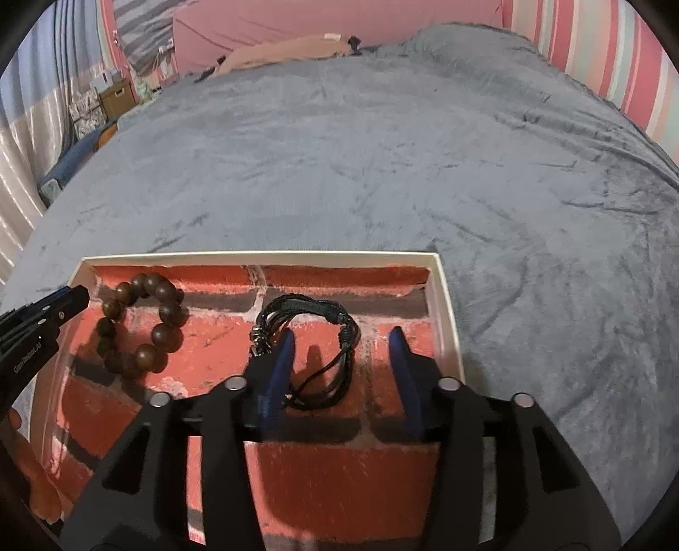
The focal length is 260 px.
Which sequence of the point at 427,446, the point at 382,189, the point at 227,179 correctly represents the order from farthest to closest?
the point at 227,179, the point at 382,189, the point at 427,446

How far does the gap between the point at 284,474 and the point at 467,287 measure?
174 millimetres

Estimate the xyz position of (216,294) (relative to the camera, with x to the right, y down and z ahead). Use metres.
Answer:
(-0.092, 0.019, 0.181)

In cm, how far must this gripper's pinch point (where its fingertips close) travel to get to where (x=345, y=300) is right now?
4.7

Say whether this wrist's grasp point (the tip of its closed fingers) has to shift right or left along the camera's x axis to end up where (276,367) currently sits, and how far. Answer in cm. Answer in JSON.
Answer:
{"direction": "left", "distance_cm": 2.4}

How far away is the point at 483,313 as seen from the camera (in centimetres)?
16.5

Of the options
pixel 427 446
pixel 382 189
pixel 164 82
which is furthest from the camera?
pixel 164 82

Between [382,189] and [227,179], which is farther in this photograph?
[227,179]

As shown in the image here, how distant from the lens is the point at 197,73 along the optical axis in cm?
100.4

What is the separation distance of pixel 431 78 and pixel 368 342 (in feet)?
2.61

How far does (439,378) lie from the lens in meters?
0.08

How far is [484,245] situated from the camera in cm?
20.1

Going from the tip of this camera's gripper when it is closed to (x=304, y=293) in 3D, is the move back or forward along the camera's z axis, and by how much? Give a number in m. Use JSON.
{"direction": "forward", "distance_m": 0.047}

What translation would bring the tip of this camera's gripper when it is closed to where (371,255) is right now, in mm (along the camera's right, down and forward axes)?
(18, -45, 31)

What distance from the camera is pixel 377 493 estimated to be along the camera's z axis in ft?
0.33

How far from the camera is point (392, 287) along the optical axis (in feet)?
0.57

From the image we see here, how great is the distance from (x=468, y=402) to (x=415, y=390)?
0.061ft

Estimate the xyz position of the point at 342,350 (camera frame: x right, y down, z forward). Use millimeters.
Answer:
(2, 47, 148)

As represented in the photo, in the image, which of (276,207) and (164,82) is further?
(164,82)

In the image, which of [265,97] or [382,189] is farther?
[265,97]

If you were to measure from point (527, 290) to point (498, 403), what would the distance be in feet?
0.47

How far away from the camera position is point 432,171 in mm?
268

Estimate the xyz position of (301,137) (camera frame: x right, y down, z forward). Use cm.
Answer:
(-5.3, -18.4, 32.9)

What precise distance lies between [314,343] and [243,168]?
0.775ft

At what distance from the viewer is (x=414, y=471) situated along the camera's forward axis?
0.350 feet

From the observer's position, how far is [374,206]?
0.23m

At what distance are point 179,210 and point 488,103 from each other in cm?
62.7
